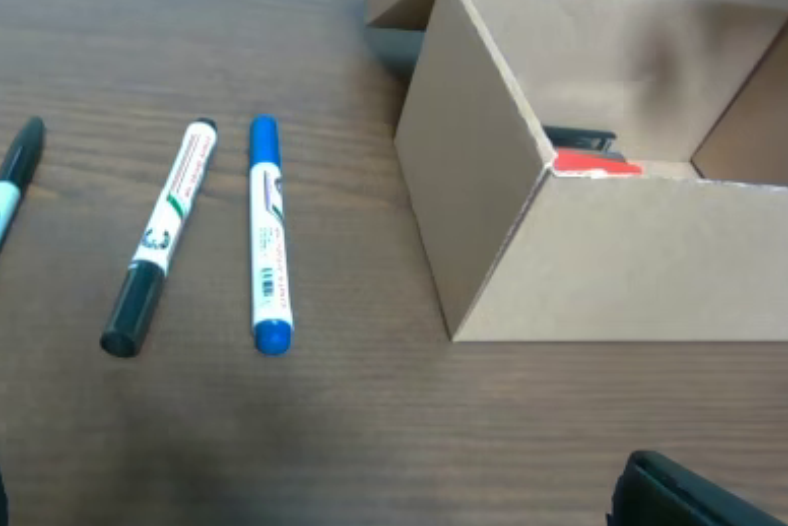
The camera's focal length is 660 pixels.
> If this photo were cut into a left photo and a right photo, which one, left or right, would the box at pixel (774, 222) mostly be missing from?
Left.
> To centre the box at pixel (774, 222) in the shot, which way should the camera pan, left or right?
Right.
